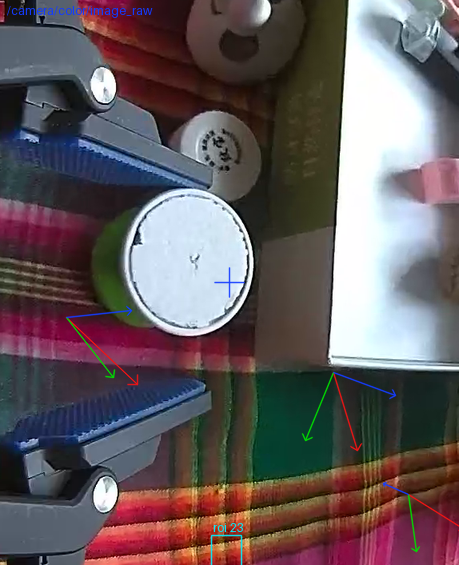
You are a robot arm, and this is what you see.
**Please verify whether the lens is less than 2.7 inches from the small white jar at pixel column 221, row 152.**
nope

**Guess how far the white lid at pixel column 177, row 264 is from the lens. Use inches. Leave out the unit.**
4.4

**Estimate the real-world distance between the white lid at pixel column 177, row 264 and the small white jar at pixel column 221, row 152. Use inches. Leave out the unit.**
1.6

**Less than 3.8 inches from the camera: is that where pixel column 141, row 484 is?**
nope

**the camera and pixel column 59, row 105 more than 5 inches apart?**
nope

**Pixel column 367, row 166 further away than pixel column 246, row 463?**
yep

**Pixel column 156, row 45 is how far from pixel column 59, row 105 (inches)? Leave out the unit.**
3.2

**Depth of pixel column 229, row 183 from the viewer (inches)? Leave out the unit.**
5.3

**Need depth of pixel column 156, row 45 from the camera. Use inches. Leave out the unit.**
5.7

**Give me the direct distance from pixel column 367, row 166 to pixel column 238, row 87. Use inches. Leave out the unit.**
2.6

